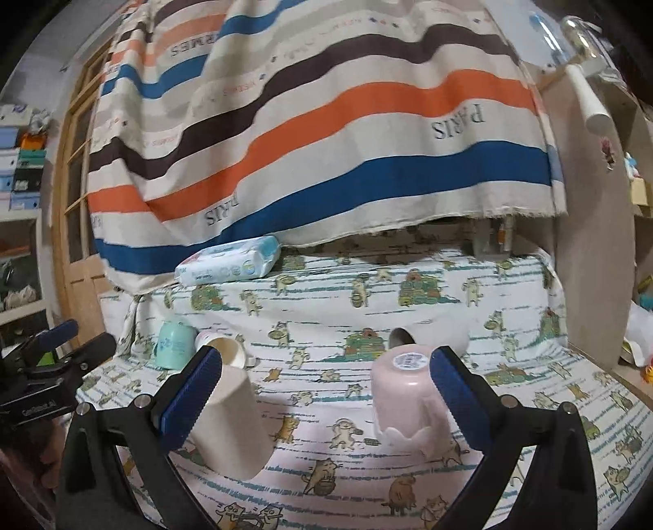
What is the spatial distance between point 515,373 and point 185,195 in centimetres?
69.6

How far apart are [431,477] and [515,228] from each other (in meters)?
0.506

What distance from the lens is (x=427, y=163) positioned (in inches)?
14.29

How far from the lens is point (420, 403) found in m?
0.185

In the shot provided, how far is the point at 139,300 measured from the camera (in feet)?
1.488

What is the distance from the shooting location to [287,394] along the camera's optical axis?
32.1 cm

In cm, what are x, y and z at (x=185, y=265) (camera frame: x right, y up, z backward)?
(-28.4, 2.0, -44.6)

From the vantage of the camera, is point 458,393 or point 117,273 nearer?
point 458,393

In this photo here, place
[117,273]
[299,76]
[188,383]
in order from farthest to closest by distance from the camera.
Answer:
[117,273]
[299,76]
[188,383]

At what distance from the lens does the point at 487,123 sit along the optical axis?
0.890 feet

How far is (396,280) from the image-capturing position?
0.400 meters

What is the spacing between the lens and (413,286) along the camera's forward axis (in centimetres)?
39.8

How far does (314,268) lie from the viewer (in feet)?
1.596

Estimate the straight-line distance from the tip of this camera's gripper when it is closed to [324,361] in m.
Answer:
0.311

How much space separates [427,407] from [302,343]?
0.293 m

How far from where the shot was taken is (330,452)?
21.2cm

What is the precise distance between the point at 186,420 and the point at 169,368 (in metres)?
0.407

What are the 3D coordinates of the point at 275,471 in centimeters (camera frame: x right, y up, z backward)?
(-5.0, -19.2, -18.6)

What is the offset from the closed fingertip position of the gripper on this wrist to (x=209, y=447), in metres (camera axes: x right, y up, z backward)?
(-0.106, -0.117, -0.037)

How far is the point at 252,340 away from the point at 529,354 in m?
0.532

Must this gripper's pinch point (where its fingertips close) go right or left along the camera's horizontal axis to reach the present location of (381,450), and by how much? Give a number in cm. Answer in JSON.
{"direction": "right", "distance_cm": 5.5}

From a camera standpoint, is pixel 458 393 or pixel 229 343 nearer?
pixel 458 393

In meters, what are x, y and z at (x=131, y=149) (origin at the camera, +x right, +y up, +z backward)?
(-0.482, 0.312, -0.416)

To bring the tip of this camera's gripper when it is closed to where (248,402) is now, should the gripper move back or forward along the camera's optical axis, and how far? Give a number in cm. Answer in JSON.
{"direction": "forward", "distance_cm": 6.4}

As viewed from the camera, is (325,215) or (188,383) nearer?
(188,383)

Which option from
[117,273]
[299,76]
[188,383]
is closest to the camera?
[188,383]

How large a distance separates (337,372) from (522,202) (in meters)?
0.398
